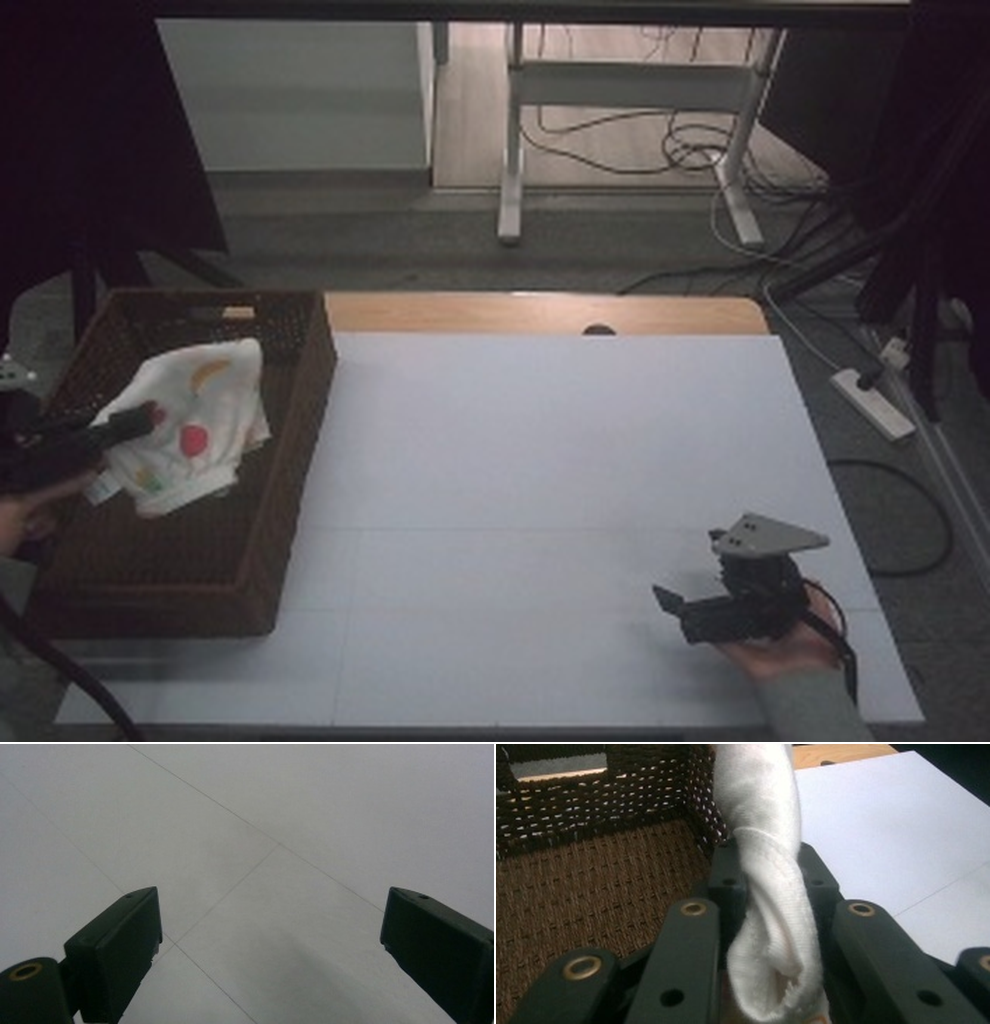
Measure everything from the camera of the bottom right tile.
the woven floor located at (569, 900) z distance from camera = 28.9 cm
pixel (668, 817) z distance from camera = 38.6 cm
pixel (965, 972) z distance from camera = 6.2 cm
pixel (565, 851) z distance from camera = 31.9 cm
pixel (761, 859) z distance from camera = 9.4 cm
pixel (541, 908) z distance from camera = 27.9 cm
